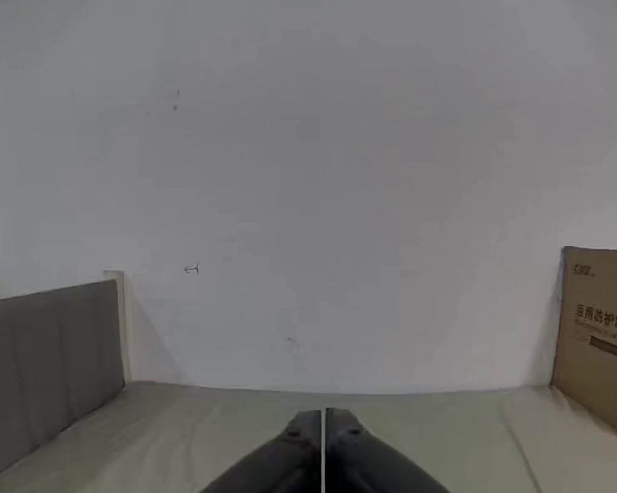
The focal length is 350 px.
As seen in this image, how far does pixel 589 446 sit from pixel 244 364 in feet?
3.41

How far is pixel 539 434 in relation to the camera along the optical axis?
0.70 metres

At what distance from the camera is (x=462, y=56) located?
3.419 ft

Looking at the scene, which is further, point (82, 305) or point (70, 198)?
point (70, 198)

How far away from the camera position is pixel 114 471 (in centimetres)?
56.7

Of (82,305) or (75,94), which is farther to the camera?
(75,94)

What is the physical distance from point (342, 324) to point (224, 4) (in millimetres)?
1218

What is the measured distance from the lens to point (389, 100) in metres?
1.07

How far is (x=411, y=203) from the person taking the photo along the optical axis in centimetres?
106.9

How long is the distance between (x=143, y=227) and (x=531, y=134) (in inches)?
53.86

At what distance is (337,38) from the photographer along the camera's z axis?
3.521 ft

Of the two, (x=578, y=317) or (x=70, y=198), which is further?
(x=70, y=198)

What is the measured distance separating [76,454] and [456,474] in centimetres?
84.1

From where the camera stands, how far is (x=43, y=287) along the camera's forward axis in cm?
115.6

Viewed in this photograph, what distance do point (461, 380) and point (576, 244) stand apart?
642 mm

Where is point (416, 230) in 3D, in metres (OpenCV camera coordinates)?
(0.336, -0.052, 1.069)

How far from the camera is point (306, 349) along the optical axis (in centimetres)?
108.9

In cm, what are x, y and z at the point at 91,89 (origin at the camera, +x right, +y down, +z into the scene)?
(-84.7, -62.3, 114.2)

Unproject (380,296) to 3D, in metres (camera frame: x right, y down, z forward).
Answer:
(0.224, 0.155, 1.077)

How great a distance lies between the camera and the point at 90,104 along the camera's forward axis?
1142 mm

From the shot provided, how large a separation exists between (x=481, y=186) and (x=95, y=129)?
138.2 cm
